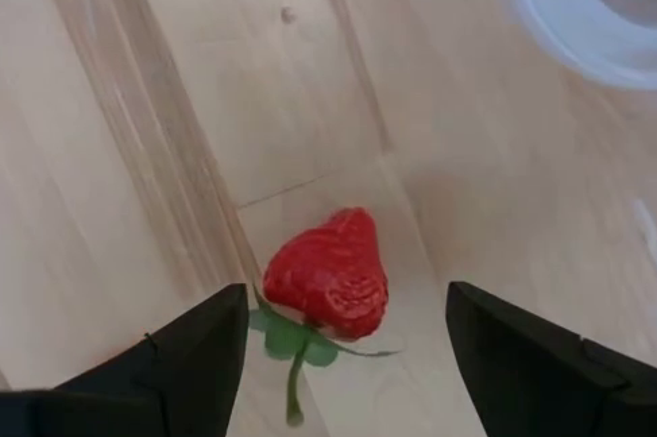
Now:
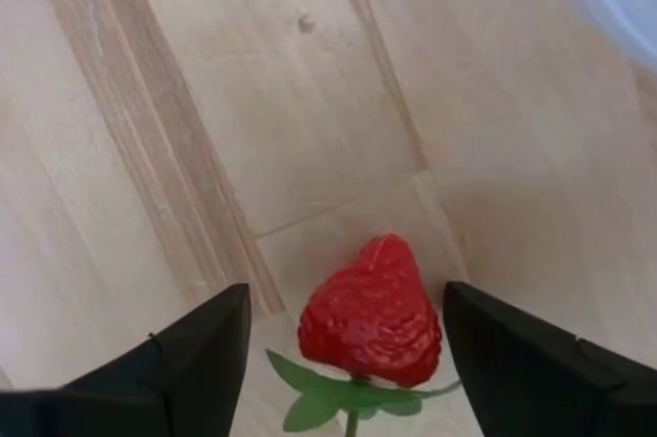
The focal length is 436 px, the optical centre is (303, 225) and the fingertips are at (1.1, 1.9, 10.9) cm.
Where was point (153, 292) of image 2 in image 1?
[135, 256]
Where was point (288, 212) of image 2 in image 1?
[265, 186]
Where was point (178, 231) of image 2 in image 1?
[162, 200]
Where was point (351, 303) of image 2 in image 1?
[318, 257]
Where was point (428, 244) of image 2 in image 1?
[390, 219]
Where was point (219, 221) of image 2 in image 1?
[202, 193]
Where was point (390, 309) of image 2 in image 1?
[351, 267]
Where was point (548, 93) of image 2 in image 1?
[493, 88]
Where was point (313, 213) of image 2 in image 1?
[288, 188]
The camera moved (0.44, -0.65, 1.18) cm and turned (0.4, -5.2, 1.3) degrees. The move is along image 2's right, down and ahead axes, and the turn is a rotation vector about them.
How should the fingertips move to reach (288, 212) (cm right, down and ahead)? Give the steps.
Match in image 1: (265, 186)
Lens distortion: small
With the camera's turn undone = (265, 186) rotated by (-0.4, 5.2, -1.3) degrees = (304, 190)
Disparity in y = 190 - 212 = -22 px
Pixels from centre = 190 - 225 = -35 px
Depth = (focal length * move down - pixels from centre * move ahead) / disparity = (436 * (-0.65) - (-35) * 1.18) / (-22) = (-283.4 - (-41.3)) / (-22) = -242.1 / (-22) = 11.0 cm
Right of the camera = (x - centre x) * depth / focal length = (288 - 303) * 11.0 / 436 = -0.4 cm
Down from the camera = (y - centre y) * depth / focal length = (212 - 225) * 11.0 / 436 = -0.3 cm
From the fingertips = (right, down, depth) - fingertips = (-0.4, -0.3, 11.0) - (1.1, 1.9, 10.9) = (-1.5, -2.2, 0.1) cm
Between the fingers? no
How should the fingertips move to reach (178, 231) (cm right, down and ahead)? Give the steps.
Match in image 1: (162, 200)
Lens distortion: small
With the camera's turn undone = (162, 200) rotated by (-0.4, 5.2, -1.3) degrees = (204, 206)
Disparity in x = 204 - 178 = 26 px
Pixels from centre = 204 - 303 = -99 px
Depth = (focal length * move right - pixels from centre * move ahead) / disparity = (436 * 0.44 - (-99) * 1.18) / 26 = (191.84 - (-116.82)) / 26 = 308.66 / 26 = 11.9 cm
Right of the camera = (x - centre x) * depth / focal length = (178 - 303) * 11.9 / 436 = -3.4 cm
Down from the camera = (y - centre y) * depth / focal length = (231 - 225) * 11.9 / 436 = 0.2 cm
From the fingertips = (right, down, depth) - fingertips = (-3.4, 0.2, 11.9) - (1.1, 1.9, 10.9) = (-4.5, -1.7, 1.0) cm
Between the fingers? no
